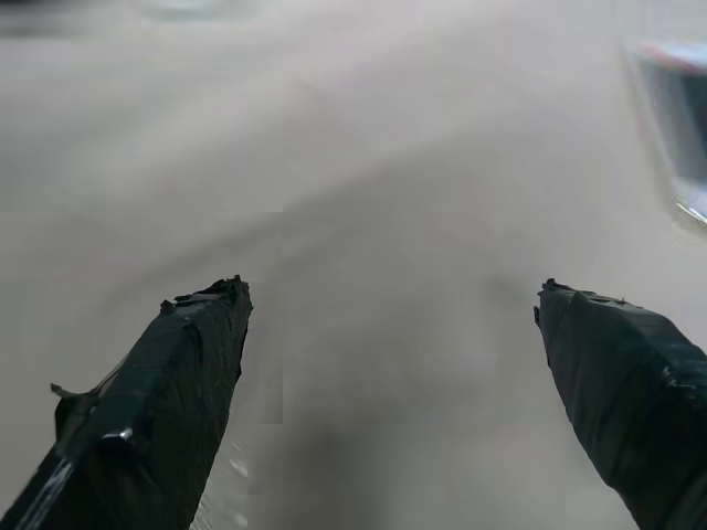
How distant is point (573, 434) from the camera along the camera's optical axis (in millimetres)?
80

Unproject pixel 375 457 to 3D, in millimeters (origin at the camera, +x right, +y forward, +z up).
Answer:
(6, 90, -40)

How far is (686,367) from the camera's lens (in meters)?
0.062

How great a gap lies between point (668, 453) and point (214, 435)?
7.2 cm

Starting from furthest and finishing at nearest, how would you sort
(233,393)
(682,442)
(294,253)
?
(294,253), (233,393), (682,442)

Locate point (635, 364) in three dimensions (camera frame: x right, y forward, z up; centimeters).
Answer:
(4.3, 6.5, -1.5)

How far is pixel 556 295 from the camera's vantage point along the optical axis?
0.309 ft

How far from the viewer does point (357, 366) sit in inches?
4.10

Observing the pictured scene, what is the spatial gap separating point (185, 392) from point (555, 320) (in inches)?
2.93

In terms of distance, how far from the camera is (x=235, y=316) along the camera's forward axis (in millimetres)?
93

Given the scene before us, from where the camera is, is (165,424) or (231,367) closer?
(165,424)

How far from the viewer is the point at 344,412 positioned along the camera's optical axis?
9.6 cm

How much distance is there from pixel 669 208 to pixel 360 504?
136 millimetres

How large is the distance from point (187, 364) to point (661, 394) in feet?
0.226

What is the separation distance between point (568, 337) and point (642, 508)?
0.031 meters

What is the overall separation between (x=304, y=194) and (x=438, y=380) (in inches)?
3.11

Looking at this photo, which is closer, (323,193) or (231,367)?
(231,367)

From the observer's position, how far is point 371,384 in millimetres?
101

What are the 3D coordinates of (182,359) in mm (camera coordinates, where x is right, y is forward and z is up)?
(-25, 65, -14)

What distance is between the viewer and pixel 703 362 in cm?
6.3

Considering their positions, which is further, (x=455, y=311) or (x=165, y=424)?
(x=455, y=311)

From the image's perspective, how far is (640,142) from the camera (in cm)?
16.1

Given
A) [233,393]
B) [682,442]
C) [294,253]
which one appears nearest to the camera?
[682,442]
